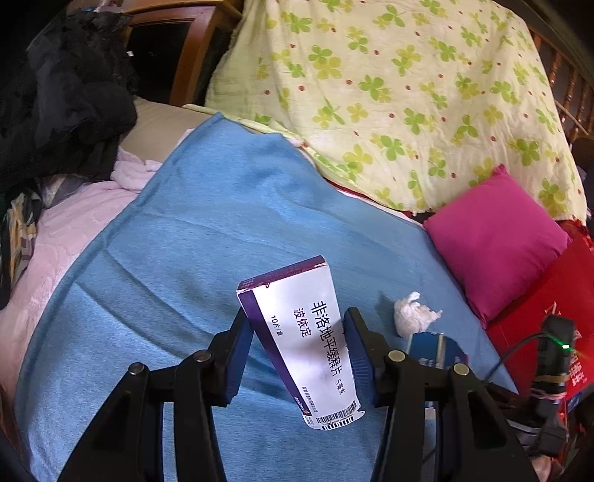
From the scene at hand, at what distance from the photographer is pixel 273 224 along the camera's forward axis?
367 millimetres

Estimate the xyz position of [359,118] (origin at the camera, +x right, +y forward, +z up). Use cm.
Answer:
(21.9, 66.3, 46.7)

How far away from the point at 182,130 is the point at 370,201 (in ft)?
1.805

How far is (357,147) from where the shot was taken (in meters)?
0.650

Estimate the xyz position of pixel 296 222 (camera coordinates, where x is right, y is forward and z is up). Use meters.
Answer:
(0.000, 0.393, 0.054)

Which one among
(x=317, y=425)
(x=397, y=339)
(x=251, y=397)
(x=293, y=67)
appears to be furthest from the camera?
(x=293, y=67)

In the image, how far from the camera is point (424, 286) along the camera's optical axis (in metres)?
0.388

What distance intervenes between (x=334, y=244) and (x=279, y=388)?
10.08 inches

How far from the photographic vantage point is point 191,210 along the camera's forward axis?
318 millimetres

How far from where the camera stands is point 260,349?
211 millimetres

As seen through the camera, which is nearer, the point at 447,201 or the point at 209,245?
the point at 209,245

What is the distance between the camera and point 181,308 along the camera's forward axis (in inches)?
8.23

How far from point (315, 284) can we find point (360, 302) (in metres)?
0.231

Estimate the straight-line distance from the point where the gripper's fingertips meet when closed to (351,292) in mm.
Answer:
201

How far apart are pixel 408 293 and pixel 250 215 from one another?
0.299 meters

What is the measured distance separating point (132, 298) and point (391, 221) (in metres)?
0.581

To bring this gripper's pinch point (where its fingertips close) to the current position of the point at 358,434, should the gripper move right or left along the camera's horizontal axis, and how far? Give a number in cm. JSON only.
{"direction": "right", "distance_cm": 6.4}

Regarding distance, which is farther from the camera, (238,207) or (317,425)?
(238,207)

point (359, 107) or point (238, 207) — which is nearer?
point (238, 207)

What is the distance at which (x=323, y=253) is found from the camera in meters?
0.355

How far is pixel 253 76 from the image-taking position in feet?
1.999

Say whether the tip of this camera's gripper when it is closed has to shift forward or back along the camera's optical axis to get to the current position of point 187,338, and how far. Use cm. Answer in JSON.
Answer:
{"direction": "forward", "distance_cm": 5.9}

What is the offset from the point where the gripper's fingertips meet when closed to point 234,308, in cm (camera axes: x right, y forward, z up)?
(-6.7, 10.5, -2.4)

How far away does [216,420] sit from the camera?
147 millimetres

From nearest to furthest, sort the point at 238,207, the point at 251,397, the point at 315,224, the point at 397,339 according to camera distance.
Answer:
the point at 251,397, the point at 397,339, the point at 238,207, the point at 315,224

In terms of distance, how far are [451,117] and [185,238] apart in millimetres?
945

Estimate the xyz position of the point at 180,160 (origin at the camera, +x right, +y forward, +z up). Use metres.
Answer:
(-0.214, 0.356, 0.174)
